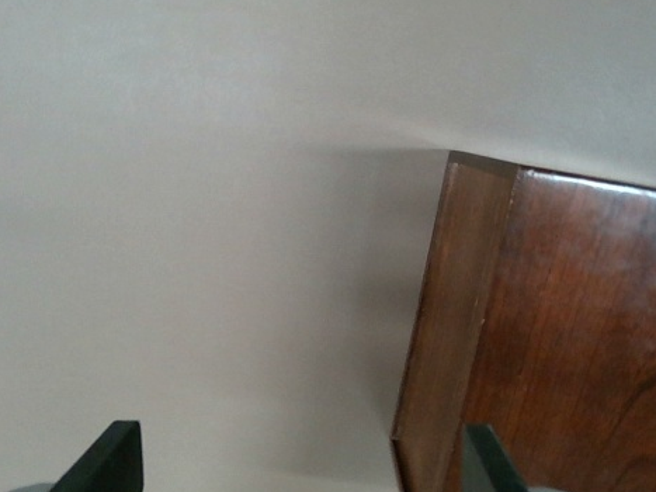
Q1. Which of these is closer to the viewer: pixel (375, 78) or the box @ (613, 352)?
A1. the box @ (613, 352)

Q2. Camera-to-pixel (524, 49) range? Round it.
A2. 22in

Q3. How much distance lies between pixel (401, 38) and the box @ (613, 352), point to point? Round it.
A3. 14in

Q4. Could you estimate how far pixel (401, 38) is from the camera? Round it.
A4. 22in

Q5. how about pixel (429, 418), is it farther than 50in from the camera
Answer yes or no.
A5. no

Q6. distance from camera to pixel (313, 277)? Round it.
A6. 24in

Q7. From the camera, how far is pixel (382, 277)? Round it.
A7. 24in

